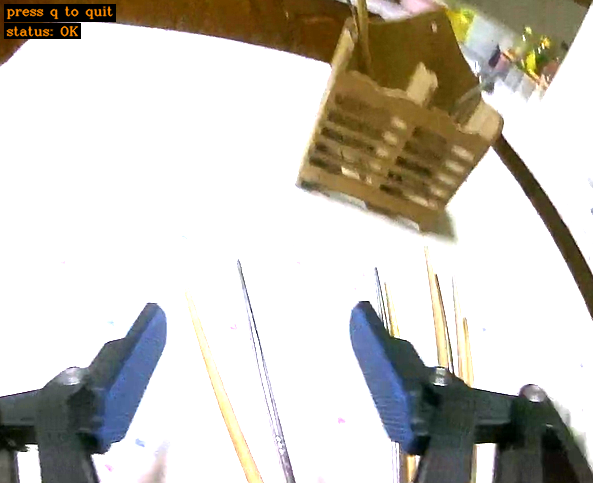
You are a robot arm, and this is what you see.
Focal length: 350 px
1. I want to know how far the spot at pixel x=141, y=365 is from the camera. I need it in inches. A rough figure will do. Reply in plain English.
Along the camera's viewing axis, the spot at pixel x=141, y=365 is 4 in out.
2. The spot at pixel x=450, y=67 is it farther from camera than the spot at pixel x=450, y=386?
yes
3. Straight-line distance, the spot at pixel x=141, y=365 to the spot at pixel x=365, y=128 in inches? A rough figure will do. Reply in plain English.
The real-world distance between the spot at pixel x=141, y=365 and the spot at pixel x=365, y=128 is approximately 9 in.
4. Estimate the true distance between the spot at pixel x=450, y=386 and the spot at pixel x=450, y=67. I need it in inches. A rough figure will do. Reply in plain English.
Straight-line distance, the spot at pixel x=450, y=386 to the spot at pixel x=450, y=67: 11 in.
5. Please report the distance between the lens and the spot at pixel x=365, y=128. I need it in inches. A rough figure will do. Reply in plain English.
The spot at pixel x=365, y=128 lies at roughly 10 in from the camera.
